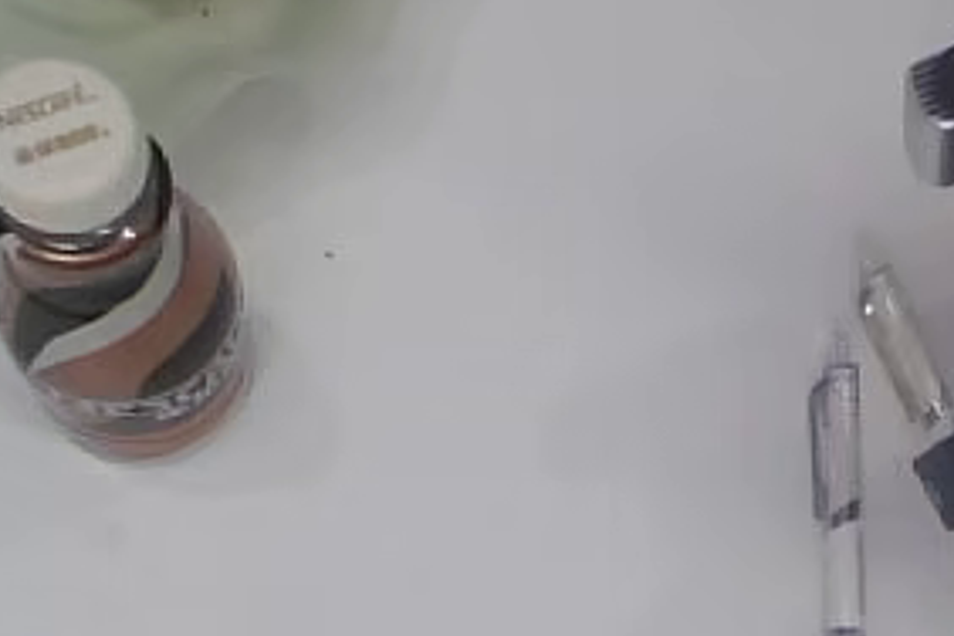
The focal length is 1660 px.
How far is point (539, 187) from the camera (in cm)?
52.2
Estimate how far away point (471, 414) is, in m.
0.498
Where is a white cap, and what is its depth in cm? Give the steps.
Pixel: (62, 147)
Opposite edges: (59, 62), (59, 235)
Size in pixels = 235 - 62 = 173 px
Actual size: about 3.4 cm
Distance = focal length * actual size / size in pixels = 1660 * 3.4 / 173 = 32.6 cm
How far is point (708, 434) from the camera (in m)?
0.512
